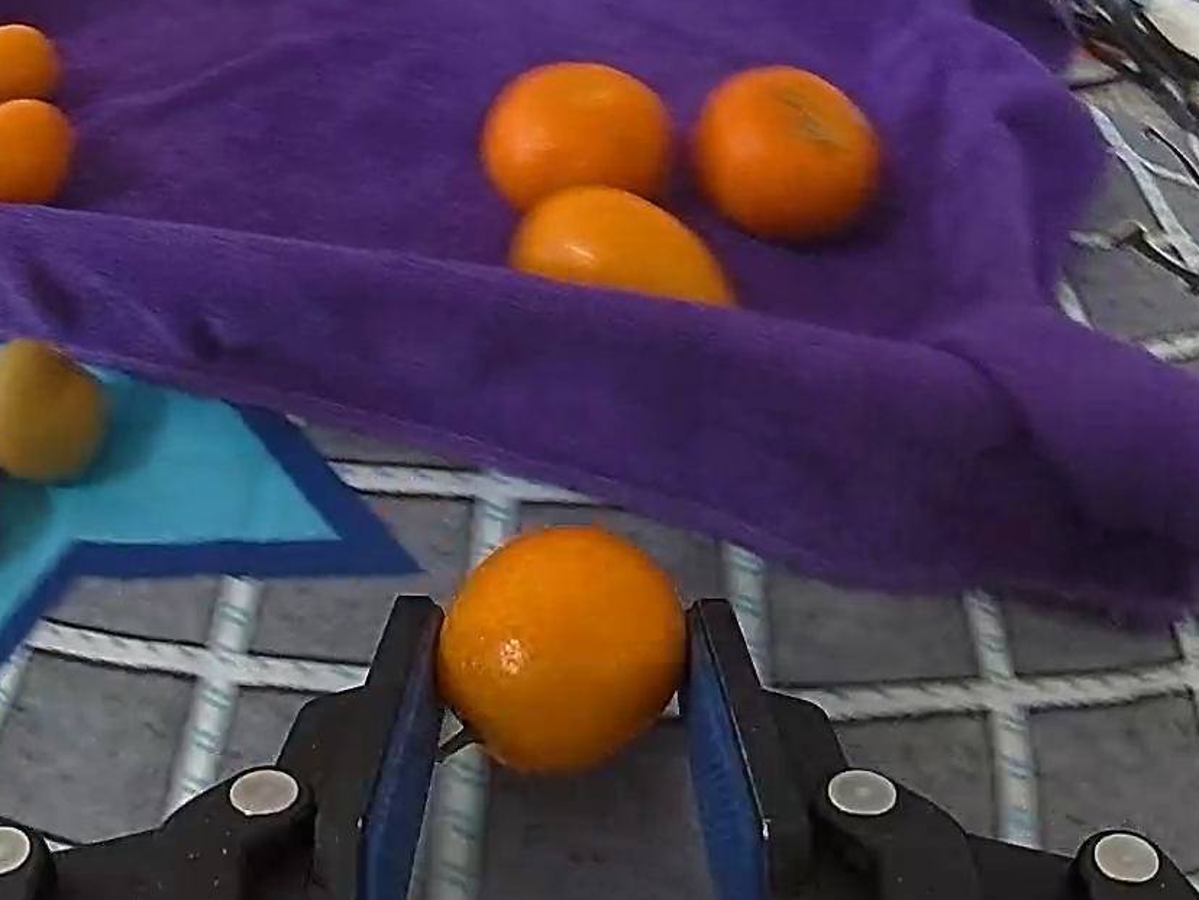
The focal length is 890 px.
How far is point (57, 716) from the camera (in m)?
0.127
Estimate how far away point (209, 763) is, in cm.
12.4
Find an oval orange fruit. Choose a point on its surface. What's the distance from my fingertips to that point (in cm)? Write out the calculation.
Where the fingertips would meet: pixel (568, 643), depth ≈ 12.9 cm
Oval orange fruit: pixel (781, 152), depth ≈ 17.6 cm
Ahead = object depth − fingertip depth = 17.6 − 12.9 = 4.7 cm
Right of the fingertips ≈ 4.4 cm
Down from the fingertips ≈ -8.7 cm
Distance = √(ahead² + right² + down²) = √(4.7² + 4.4² + (-8.7)²) = 10.8 cm
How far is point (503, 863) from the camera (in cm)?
11.5
